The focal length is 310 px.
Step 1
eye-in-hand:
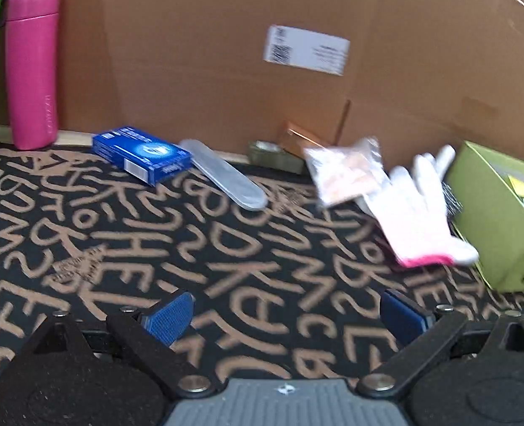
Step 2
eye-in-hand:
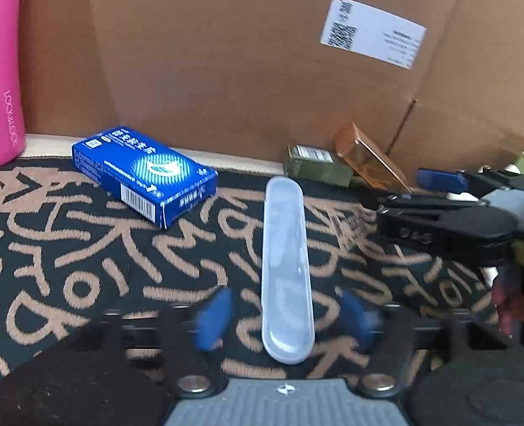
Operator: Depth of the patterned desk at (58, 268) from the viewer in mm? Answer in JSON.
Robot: {"value_mm": 146}
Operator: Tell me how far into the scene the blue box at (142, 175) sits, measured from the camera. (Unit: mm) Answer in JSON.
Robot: {"value_mm": 188}
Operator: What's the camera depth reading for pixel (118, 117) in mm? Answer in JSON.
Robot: {"value_mm": 230}
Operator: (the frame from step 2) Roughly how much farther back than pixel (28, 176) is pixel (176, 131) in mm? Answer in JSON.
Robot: {"value_mm": 58}
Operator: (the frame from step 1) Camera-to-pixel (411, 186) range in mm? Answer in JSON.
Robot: {"value_mm": 303}
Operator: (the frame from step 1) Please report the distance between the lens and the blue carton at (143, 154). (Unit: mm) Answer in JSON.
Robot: {"value_mm": 276}
